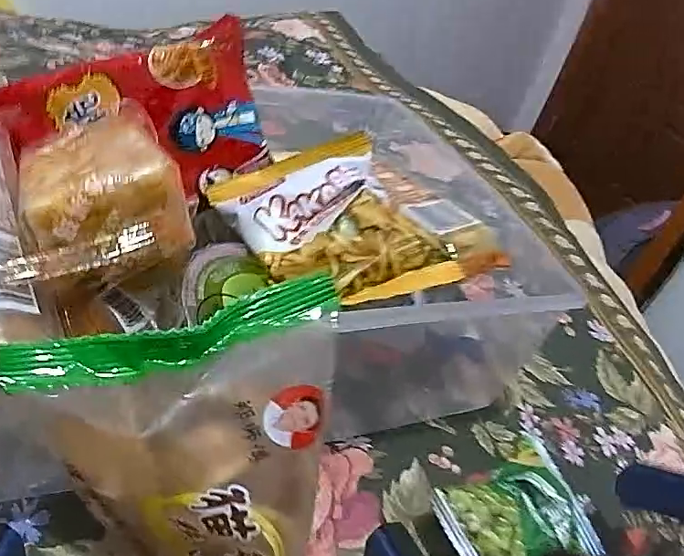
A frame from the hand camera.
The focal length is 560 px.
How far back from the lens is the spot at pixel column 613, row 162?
roughly 1.894 metres

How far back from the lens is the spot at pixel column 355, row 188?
roughly 0.201 metres

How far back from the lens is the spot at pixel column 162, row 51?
roughly 0.206 metres

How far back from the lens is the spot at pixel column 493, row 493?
roughly 0.178 metres

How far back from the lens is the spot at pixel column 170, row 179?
roughly 0.152 metres

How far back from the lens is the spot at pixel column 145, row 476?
roughly 0.106 metres

